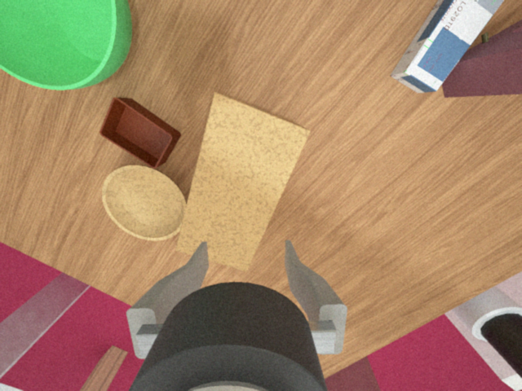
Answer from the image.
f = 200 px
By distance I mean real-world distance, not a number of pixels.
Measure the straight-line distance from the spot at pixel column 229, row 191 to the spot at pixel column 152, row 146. 13.3 cm
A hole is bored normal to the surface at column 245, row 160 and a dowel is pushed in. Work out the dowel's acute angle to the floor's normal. 0 deg
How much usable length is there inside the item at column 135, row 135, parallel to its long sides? 6.5 cm
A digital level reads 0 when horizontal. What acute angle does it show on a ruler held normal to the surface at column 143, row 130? 90 deg
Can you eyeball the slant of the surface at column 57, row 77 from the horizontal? 70 deg
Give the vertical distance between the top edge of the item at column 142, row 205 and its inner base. 1.6 cm
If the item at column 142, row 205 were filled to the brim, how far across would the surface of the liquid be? 10.2 cm
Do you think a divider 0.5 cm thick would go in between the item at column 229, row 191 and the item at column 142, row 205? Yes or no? yes
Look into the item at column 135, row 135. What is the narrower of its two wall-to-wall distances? 4.5 cm
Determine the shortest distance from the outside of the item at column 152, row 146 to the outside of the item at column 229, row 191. 4.3 cm
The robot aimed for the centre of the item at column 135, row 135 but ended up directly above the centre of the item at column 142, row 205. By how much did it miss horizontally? 9.3 cm
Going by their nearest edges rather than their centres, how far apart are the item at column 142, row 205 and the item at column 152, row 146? 0.4 cm
